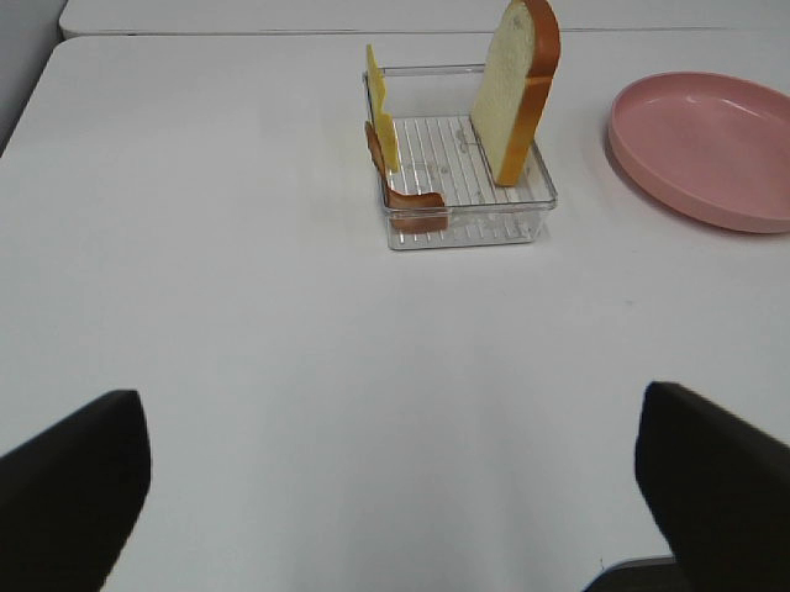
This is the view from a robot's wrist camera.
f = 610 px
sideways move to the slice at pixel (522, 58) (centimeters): right 10.5
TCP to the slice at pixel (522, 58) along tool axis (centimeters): 39.1
